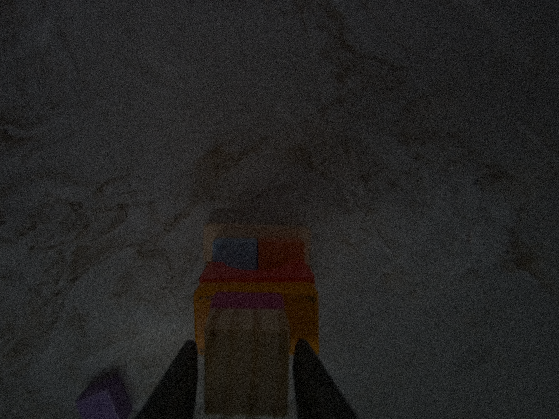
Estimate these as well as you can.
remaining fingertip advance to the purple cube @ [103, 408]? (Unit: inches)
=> 1.6
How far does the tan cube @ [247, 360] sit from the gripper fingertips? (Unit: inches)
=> 0.6
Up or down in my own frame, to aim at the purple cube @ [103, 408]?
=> down
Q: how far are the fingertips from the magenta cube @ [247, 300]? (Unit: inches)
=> 0.7
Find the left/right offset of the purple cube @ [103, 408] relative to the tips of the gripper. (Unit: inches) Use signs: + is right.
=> -4.1
